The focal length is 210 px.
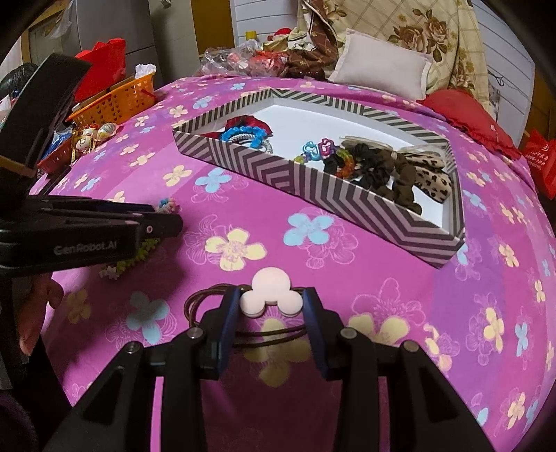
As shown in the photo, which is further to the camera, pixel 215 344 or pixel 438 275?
pixel 438 275

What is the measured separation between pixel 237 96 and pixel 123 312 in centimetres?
45.5

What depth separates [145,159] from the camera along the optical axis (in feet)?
0.877

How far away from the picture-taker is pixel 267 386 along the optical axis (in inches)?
3.77

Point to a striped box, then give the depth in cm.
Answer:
[313,188], 16.2 cm

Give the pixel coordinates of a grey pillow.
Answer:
[382, 70]

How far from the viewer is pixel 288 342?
111mm

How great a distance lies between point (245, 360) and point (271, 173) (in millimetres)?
146

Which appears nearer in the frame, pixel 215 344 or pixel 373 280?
pixel 215 344

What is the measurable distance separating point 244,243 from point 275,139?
166 mm

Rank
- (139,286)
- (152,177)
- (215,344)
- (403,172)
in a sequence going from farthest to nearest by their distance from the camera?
(152,177) > (403,172) > (139,286) > (215,344)

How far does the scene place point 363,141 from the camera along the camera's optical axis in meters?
0.193

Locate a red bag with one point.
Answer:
(542,156)

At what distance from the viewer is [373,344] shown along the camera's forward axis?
2.58 inches

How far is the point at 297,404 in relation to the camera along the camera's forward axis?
0.088m

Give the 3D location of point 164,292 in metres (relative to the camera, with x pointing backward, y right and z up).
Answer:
(-0.135, -0.074, -0.039)

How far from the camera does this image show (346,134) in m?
0.263

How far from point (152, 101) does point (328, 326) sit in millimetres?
776

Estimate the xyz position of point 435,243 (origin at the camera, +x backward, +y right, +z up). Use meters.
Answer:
(-0.117, 0.119, -0.004)

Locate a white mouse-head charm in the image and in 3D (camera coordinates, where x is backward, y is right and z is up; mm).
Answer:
(273, 294), at (-122, 3, -33)

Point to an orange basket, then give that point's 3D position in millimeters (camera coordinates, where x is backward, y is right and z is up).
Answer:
[118,99], at (-413, -446, 412)

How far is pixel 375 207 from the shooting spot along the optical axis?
5.32 inches

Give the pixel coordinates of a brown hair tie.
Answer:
[215, 296]
